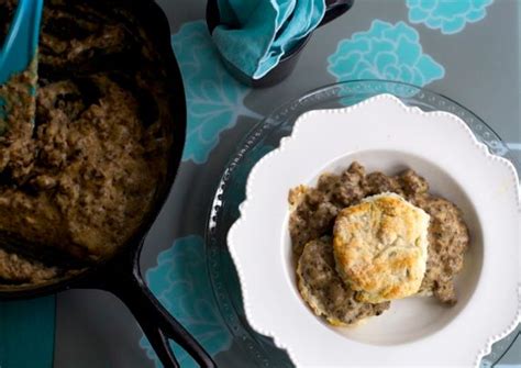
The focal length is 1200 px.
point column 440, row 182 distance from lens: 836 millimeters
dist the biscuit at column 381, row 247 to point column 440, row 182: 71 millimeters
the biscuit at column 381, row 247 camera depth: 802 millimeters
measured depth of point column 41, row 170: 820 millimeters
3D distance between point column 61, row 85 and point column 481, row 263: 318 millimeters
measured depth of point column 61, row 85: 838 millimeters
